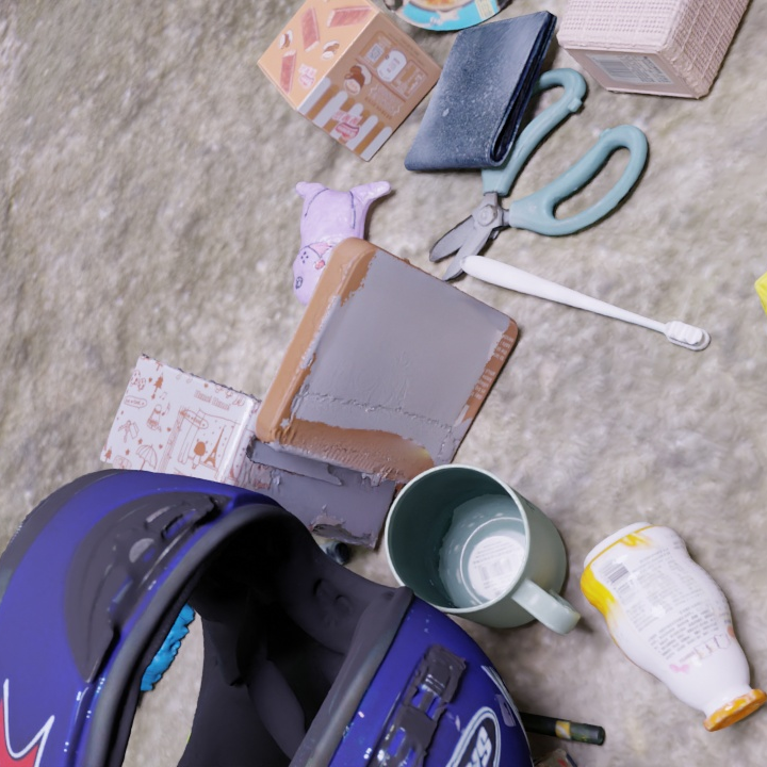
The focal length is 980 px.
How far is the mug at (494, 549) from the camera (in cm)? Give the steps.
Edges: (396, 497), (580, 619)
Physical size across the view ≈ 12.9 cm
Size in the image = √((580 - 396)² + (619 - 497)²) = 221 px
Distance = focal length · physical size / size in the image = 980 · 12.9 / 221 = 57.2 cm
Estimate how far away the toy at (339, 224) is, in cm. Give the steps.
Edges: (304, 181), (304, 305)
Physical size across the view ≈ 9.7 cm
Size in the image = 305 - 181 = 124 px
Distance = focal length · physical size / size in the image = 980 · 9.7 / 124 = 76.7 cm
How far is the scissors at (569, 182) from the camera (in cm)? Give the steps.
Edges: (578, 72), (446, 280)
Physical size across the view ≈ 17.5 cm
Size in the image = √((578 - 446)² + (280 - 72)²) = 246 px
Distance = focal length · physical size / size in the image = 980 · 17.5 / 246 = 69.7 cm
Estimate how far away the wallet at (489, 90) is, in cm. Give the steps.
Edges: (554, 16), (408, 169)
Physical size across the view ≈ 15.5 cm
Size in the image = √((554 - 408)² + (169 - 16)²) = 211 px
Distance = focal length · physical size / size in the image = 980 · 15.5 / 211 = 72.0 cm
